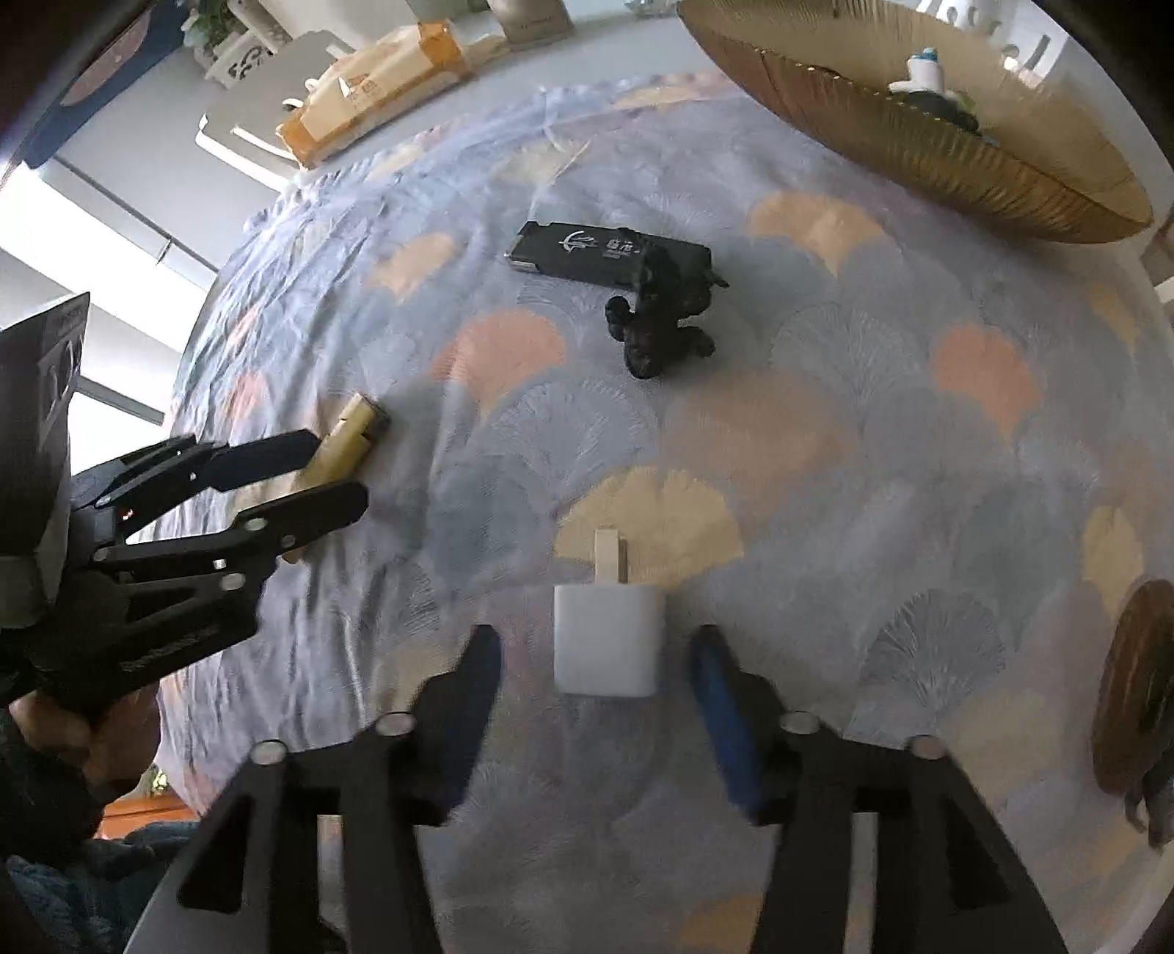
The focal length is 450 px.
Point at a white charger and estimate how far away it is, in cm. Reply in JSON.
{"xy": [609, 624], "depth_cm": 10.5}
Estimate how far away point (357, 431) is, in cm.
16.2
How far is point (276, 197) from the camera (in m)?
0.299
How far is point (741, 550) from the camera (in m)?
0.125
